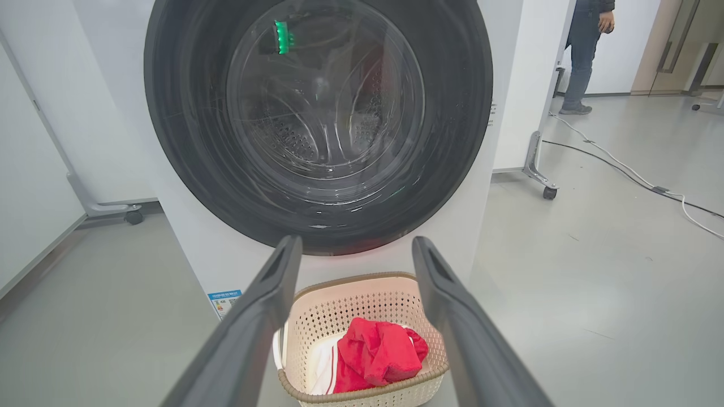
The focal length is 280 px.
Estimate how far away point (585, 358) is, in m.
0.527
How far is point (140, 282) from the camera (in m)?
0.767
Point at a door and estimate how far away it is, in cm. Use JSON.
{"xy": [317, 124], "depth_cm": 45.9}
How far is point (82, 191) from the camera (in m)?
1.036
